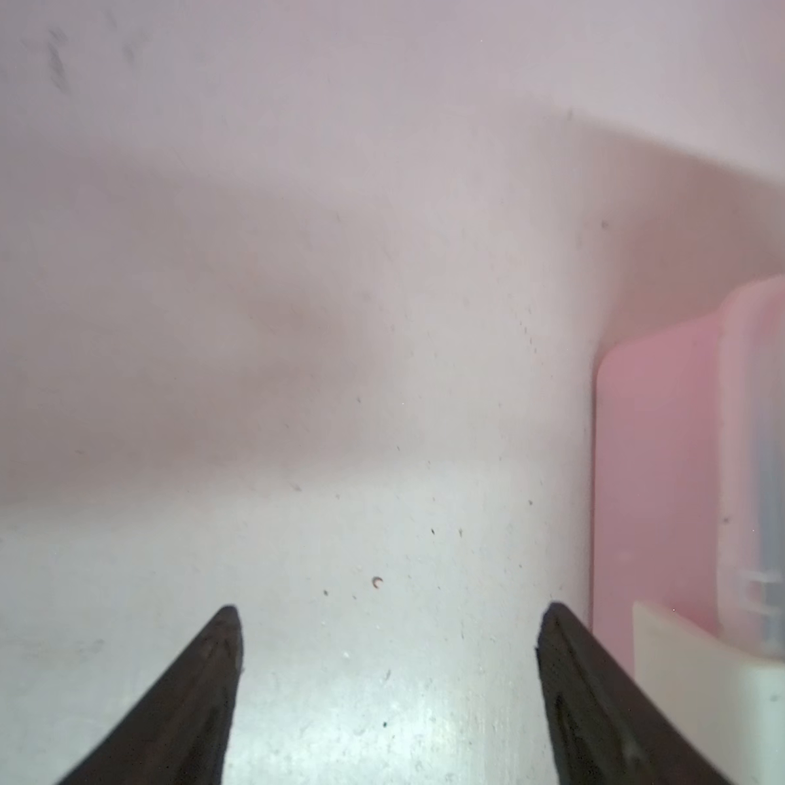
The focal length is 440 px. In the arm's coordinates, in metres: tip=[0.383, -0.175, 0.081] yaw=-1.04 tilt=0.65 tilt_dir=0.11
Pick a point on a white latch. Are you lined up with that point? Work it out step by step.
White latch: at (708, 672)
Going straight down, the gripper lands at: (321, 551)
Error right in the image: about 0.100 m
Error up in the image: about -0.023 m
Image right, in the arm's axes = (cos(yaw), sin(yaw)) = (cos(-1.04), sin(-1.04)) = (0.506, -0.862)
Image up, in the arm's axes = (-sin(yaw), cos(yaw)) = (0.862, 0.506)
Move = error right * image right + error up * image up = 0.100 * (0.506, -0.862) + (-0.023) * (0.862, 0.506) = (0.031, -0.098) m
New position = tip + move = (0.383, -0.175) + (0.031, -0.098) = (0.414, -0.273) m
Distance to move = sqrt(0.031^2 + (-0.098)^2) = 0.103 m
Lined up (within 0.02 m)? 0.103 >= 0.02, so no
